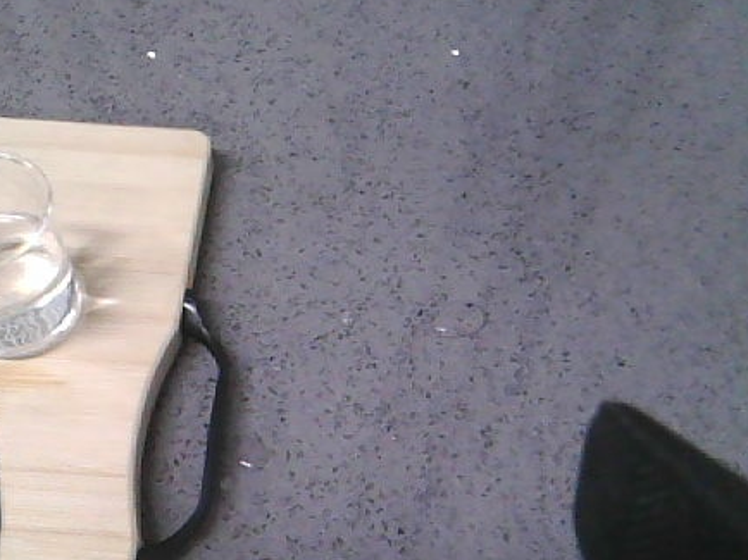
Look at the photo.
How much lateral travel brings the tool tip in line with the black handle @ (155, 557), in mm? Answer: left: 44
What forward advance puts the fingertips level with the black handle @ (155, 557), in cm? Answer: 12.0
